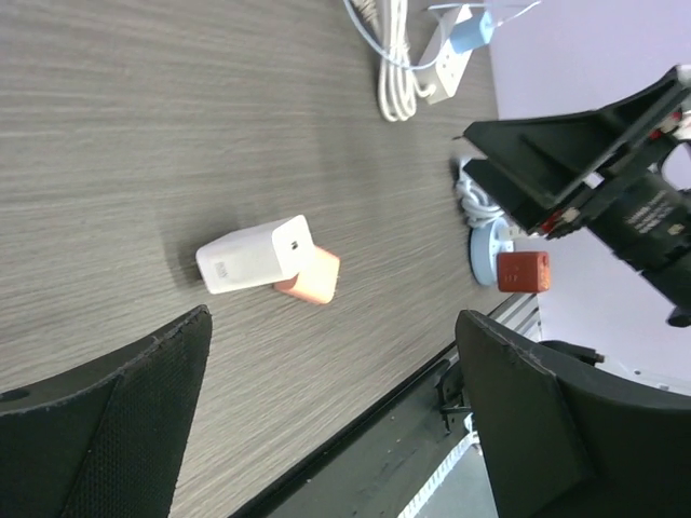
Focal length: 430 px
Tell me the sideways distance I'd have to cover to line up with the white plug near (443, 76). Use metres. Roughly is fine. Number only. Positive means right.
+0.12
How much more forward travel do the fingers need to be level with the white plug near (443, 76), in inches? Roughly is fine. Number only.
16
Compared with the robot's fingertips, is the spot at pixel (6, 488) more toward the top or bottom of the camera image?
bottom
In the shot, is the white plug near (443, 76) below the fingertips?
no
